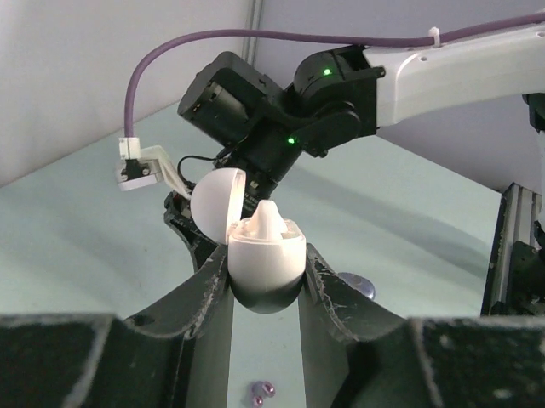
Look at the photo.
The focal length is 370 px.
The distance between the camera and the spot at [60, 191] comes out to 57.0 centimeters.
From the lens, the spot at [72, 87] is about 59.1 centimeters away.
Looking through the camera, the spot at [347, 377] is about 5.3 centimeters away.
